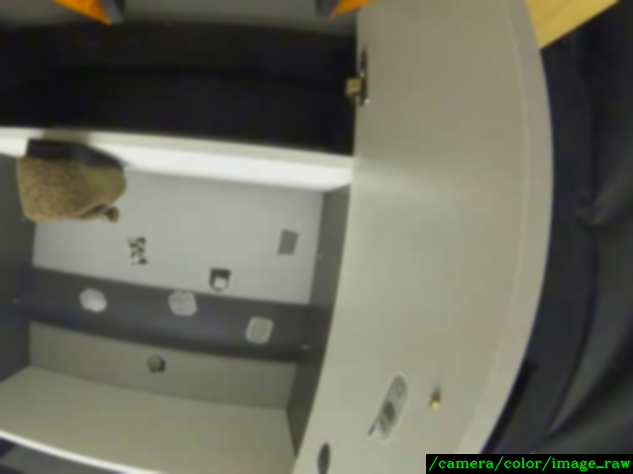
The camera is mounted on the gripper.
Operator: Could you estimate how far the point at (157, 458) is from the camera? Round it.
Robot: In camera coordinates, the point at (157, 458) has a depth of 47 cm.
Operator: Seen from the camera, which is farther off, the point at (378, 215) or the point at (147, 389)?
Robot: Seen from the camera, of the point at (378, 215) and the point at (147, 389) the further one is the point at (147, 389).
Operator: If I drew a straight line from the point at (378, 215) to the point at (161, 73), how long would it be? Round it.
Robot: The point at (161, 73) lies at a distance from the point at (378, 215) of about 49 cm.
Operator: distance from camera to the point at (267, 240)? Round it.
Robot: The depth of the point at (267, 240) is 70 cm.
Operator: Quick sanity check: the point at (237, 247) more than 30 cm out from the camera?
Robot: Yes
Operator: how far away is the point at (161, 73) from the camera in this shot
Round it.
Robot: From the lens, the point at (161, 73) is about 58 cm away.
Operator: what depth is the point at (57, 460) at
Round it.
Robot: Measured from the camera, the point at (57, 460) is 52 cm away.
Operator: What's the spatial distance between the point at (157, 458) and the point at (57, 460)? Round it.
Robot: A string stretched from the point at (157, 458) to the point at (57, 460) would measure 27 cm.
